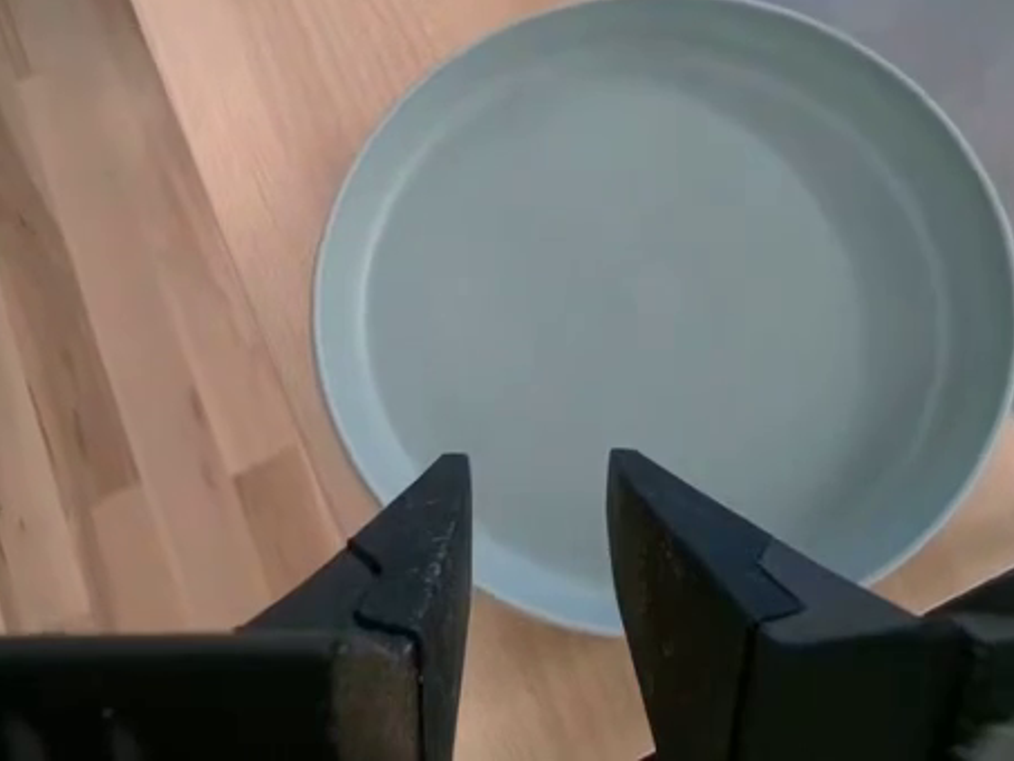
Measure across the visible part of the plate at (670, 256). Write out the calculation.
True size ≈ 19.0 cm
Edges: (321, 373), (1010, 233)
Size in the image = √((1010 - 321)² + (373 - 233)²) = 703 px
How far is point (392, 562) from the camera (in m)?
0.07
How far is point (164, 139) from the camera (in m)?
0.44
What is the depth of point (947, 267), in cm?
20.1
